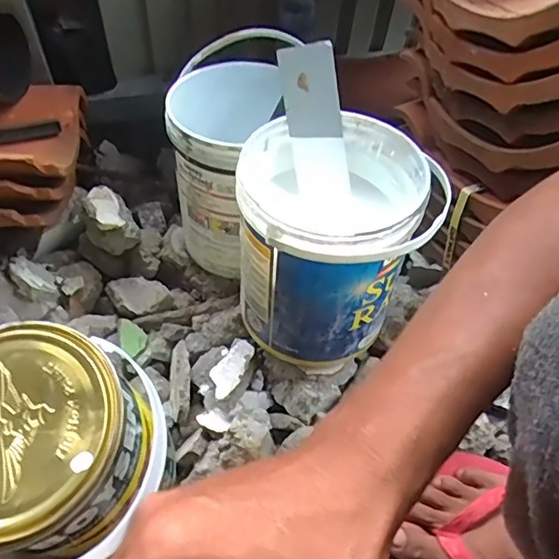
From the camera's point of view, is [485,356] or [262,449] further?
[262,449]

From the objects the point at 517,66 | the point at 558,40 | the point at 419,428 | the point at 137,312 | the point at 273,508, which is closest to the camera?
the point at 273,508

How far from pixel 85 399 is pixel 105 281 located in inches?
15.19

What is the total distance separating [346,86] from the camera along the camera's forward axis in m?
1.015

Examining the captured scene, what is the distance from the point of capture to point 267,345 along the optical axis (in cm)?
58.9

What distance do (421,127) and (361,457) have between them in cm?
51.9

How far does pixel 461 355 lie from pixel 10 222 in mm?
530

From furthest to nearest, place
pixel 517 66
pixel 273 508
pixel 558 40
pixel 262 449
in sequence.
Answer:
1. pixel 262 449
2. pixel 517 66
3. pixel 558 40
4. pixel 273 508

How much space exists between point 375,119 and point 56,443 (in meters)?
0.396

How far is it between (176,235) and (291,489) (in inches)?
23.10

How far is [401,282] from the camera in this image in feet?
2.270

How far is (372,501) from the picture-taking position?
0.660ft

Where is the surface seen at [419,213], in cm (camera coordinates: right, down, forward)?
(12.2, -5.8, 47.5)

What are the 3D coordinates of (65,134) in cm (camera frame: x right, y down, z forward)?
(-28.2, -19.2, 72.0)

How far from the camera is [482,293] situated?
25.8 centimetres

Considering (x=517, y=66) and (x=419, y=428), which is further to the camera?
(x=517, y=66)

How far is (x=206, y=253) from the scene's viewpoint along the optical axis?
2.246 feet

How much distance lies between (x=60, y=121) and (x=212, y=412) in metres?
0.433

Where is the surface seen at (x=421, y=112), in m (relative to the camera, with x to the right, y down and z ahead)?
(0.167, -0.196, 0.640)

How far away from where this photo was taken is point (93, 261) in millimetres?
756

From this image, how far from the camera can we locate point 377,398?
0.771 feet

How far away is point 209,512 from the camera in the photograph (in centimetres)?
19.3

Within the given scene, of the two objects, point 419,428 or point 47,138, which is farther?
point 47,138
